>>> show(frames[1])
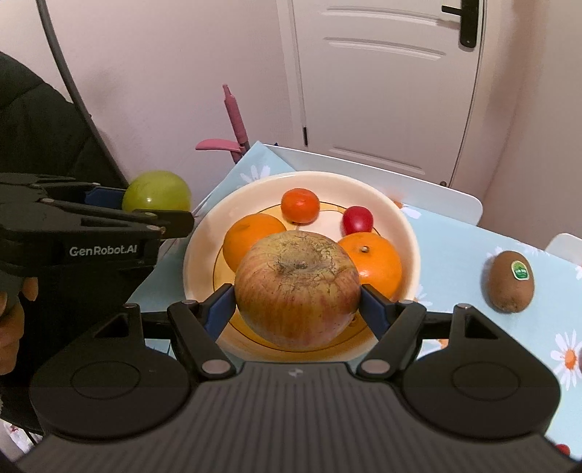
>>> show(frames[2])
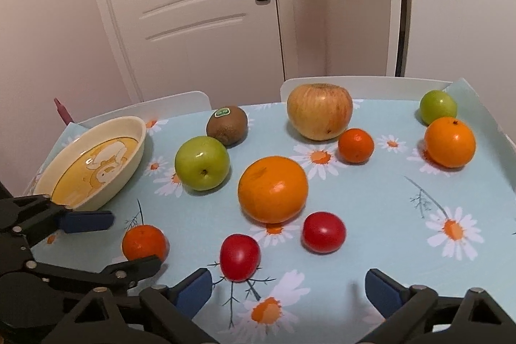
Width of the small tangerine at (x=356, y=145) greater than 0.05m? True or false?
false
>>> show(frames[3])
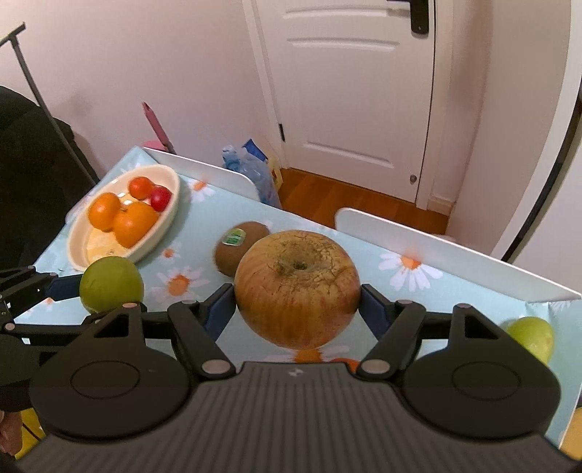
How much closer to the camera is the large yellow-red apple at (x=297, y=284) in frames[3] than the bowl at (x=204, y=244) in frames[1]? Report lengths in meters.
0.133m
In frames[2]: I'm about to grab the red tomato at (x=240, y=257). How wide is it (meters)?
0.031m
